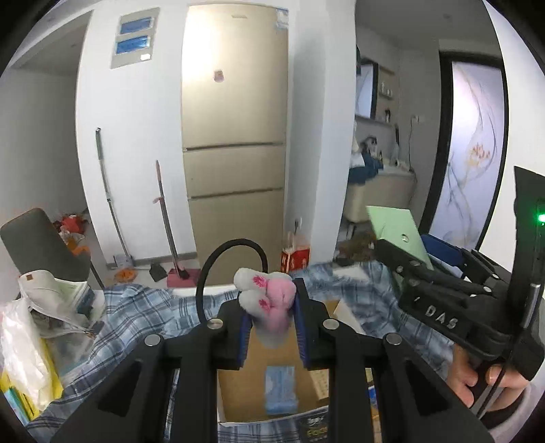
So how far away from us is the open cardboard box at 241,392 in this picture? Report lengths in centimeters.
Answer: Approximately 23.6 cm.
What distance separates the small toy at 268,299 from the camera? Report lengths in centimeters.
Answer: Around 10.4 cm.
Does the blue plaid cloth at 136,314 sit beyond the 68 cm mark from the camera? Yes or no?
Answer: No.
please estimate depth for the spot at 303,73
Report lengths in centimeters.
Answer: 115.7 cm.
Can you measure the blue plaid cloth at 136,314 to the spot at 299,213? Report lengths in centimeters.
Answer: Estimated: 139.4 cm.
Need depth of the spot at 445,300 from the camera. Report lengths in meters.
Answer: It's roughly 0.085 m from the lens.
